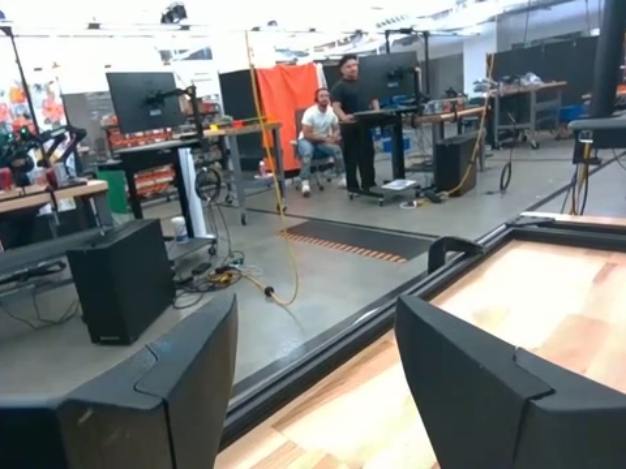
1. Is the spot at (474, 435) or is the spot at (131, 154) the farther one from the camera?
I'd go with the spot at (131, 154).
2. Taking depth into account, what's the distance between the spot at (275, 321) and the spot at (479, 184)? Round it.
Around 312 centimeters, point to point.
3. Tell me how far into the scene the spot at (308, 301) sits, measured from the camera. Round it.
It's 250 centimeters away.
